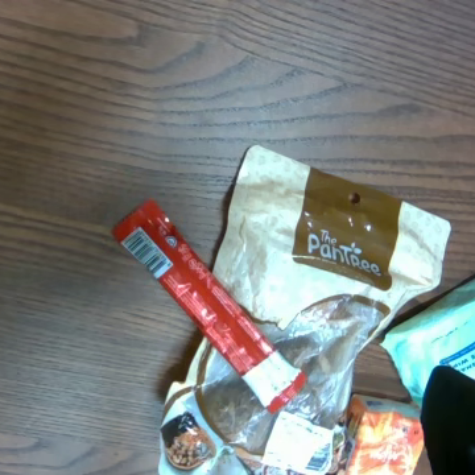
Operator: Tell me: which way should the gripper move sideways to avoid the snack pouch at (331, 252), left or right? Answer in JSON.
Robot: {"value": "left"}
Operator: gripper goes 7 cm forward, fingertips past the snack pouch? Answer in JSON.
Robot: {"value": false}
